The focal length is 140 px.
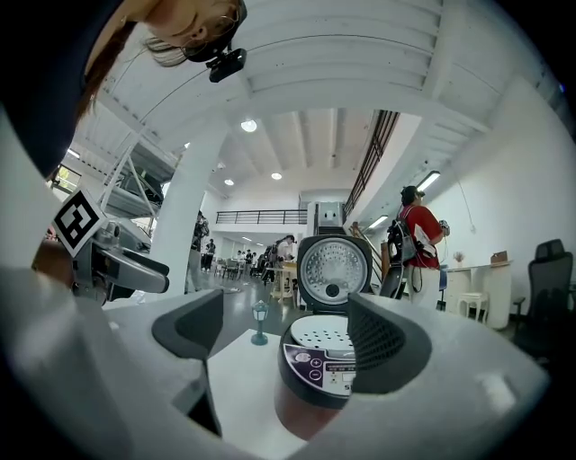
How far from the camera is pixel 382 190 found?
2.401m

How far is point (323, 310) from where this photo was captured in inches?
16.47

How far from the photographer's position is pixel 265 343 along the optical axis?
0.467m

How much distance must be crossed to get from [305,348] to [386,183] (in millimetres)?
2883

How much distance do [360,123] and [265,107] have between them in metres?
4.535

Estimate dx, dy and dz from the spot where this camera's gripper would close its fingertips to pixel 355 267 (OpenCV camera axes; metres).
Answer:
(0.250, 0.089, 0.329)

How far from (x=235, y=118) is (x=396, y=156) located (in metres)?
2.300

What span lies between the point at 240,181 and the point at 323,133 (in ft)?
15.924

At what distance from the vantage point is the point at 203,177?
1.116 m

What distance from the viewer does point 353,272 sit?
433 mm

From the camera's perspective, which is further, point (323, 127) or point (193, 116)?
point (323, 127)

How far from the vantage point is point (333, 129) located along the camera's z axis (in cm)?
422.3

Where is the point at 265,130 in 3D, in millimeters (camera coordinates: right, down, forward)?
(-729, -3620, 4482)

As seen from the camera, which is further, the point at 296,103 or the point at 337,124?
the point at 337,124

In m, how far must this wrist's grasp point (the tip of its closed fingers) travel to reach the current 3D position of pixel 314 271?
0.389

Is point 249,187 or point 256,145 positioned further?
point 249,187

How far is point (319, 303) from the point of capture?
0.428 metres

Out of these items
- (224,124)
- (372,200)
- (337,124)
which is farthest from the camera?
(337,124)

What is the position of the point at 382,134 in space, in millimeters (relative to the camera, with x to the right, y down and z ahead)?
(1904, -1807, 2014)

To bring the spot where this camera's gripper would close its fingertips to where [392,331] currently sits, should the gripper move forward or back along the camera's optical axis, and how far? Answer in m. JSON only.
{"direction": "back", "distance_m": 0.068}

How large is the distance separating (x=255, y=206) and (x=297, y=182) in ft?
7.946

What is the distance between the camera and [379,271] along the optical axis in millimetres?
2376

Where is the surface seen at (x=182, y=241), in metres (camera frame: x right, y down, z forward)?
(-0.817, 0.116, 0.927)

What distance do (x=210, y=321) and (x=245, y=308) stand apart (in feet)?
8.376

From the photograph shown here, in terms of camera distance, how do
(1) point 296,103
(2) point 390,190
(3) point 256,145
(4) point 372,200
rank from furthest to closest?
1. (3) point 256,145
2. (4) point 372,200
3. (2) point 390,190
4. (1) point 296,103

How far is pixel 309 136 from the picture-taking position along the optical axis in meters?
4.749

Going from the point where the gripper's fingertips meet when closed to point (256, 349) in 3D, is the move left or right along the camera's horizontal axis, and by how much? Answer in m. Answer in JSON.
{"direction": "left", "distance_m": 0.103}
